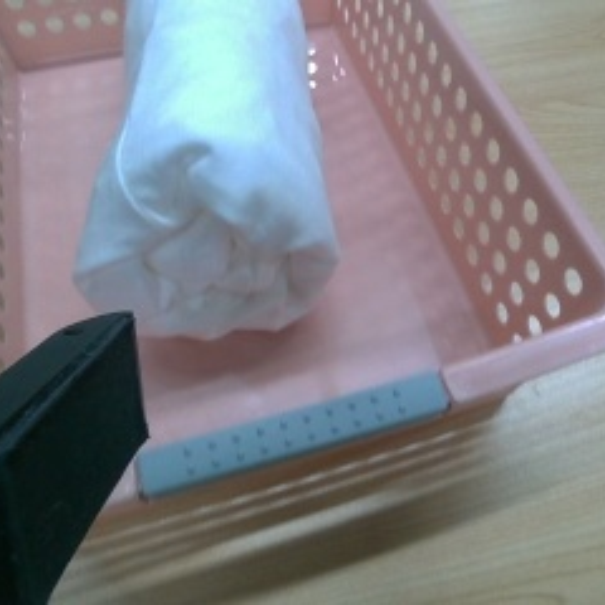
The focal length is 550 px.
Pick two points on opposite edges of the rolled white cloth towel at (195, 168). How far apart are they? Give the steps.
Real size ≈ 7.1 cm
Endpoints: (102, 168), (321, 168)
Size in pixels = 321 − 102 = 219 px
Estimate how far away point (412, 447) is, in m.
0.219
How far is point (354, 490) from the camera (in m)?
0.210
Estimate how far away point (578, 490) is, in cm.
21.3
